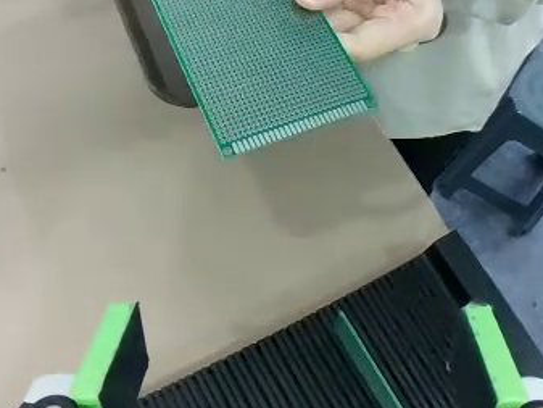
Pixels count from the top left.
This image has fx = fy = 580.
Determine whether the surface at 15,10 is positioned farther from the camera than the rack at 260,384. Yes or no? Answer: yes
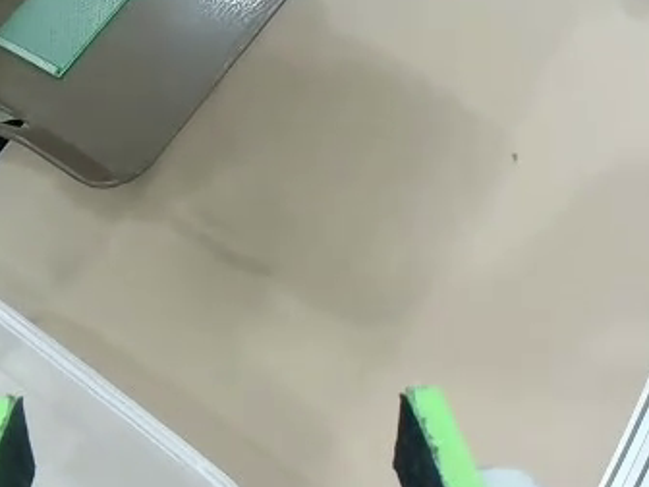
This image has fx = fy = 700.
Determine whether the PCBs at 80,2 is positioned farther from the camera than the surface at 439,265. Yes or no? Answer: no
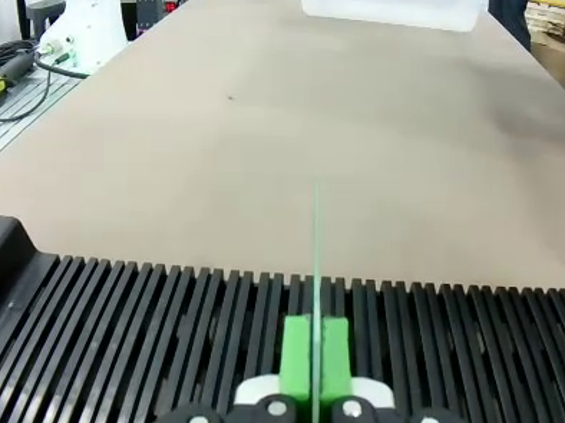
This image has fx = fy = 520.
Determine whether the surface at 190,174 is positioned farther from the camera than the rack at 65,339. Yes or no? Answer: yes
